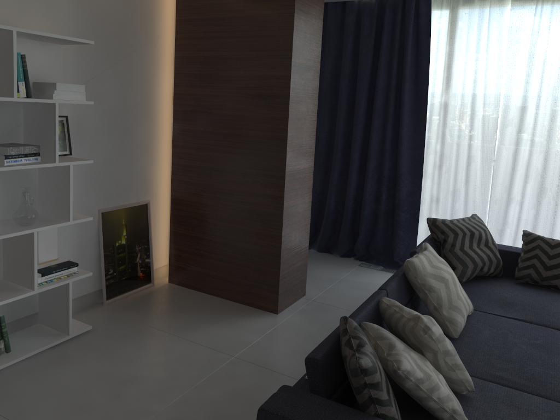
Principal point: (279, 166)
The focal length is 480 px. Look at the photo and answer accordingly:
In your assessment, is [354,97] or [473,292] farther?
[354,97]

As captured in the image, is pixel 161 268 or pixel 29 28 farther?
pixel 161 268

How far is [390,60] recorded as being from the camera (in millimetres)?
4588

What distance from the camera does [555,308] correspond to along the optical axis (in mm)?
3002

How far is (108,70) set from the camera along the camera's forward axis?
3386 millimetres

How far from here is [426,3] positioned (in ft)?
14.4

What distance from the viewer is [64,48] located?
3067 millimetres

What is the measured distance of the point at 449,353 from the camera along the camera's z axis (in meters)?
2.01

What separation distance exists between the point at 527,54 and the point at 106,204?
3.61 meters

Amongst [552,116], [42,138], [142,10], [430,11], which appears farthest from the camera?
[430,11]

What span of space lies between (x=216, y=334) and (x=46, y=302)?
1.09 meters

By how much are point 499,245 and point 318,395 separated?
2599 millimetres

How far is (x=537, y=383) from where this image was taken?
7.19ft

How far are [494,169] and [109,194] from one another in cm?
323

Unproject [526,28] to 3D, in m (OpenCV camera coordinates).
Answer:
(2.09, -1.17, 4.08)

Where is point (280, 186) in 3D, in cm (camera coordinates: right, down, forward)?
(1, 14, 339)

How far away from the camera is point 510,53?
4142 mm

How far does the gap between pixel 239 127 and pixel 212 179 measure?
47 centimetres

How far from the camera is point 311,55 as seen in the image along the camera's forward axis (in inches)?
139

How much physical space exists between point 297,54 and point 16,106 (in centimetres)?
179

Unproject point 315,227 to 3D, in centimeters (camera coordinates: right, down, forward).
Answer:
(38, 65, 514)

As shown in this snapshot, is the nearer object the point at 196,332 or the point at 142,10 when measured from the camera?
the point at 196,332

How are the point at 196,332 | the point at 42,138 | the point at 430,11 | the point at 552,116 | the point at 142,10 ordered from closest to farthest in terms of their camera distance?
1. the point at 42,138
2. the point at 196,332
3. the point at 142,10
4. the point at 552,116
5. the point at 430,11
